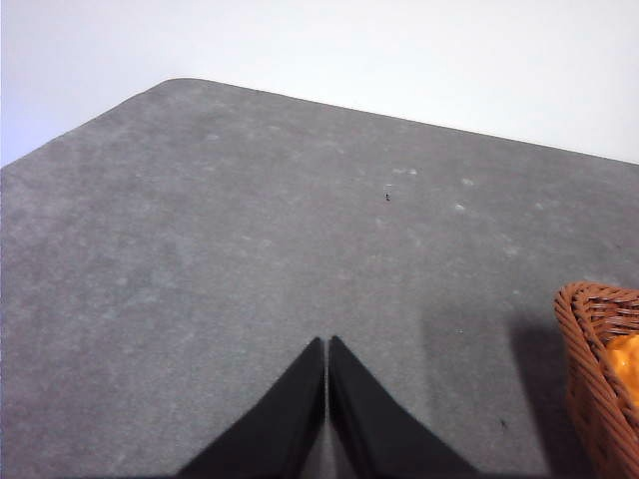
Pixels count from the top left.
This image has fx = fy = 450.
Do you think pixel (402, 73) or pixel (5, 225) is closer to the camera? pixel (5, 225)
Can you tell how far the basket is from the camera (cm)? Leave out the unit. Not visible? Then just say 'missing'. 21.6
